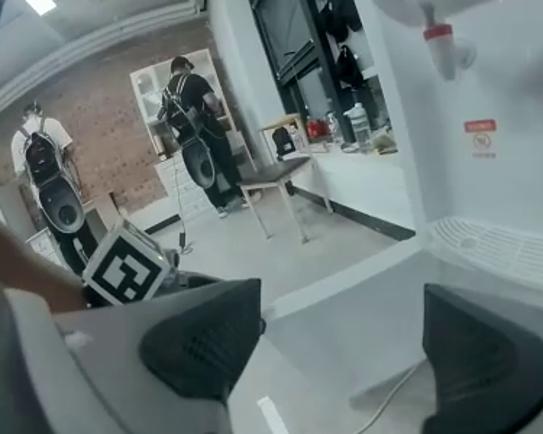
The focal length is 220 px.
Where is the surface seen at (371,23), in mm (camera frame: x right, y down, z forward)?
(98, -216, 167)

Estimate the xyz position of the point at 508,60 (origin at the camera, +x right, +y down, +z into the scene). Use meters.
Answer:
(0.193, -0.131, 0.081)

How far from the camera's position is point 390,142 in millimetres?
784

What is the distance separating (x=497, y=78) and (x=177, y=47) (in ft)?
11.016

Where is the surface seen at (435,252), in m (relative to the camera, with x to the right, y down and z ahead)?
(0.228, 0.061, 0.257)

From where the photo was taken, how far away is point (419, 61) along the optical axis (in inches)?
6.22

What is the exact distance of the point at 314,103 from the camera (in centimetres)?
164.3

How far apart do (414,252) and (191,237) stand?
229.2 centimetres

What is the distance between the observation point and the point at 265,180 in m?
1.192

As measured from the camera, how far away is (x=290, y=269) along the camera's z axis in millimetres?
1148

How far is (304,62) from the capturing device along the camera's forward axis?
54.79 inches

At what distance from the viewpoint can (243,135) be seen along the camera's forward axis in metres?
2.860

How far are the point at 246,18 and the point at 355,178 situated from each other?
2.033 meters

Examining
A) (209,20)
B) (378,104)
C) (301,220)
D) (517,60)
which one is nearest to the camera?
(517,60)

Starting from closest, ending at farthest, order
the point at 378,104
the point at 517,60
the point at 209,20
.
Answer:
1. the point at 517,60
2. the point at 378,104
3. the point at 209,20

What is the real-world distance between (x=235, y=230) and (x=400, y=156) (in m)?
1.789

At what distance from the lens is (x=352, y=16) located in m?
0.814

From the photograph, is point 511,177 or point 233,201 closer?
point 511,177

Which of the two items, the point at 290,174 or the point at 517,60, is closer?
the point at 517,60

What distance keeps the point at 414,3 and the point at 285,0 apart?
1.769 m

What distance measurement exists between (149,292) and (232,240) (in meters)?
1.618

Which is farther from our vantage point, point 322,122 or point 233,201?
point 233,201

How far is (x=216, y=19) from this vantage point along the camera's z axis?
2000 millimetres
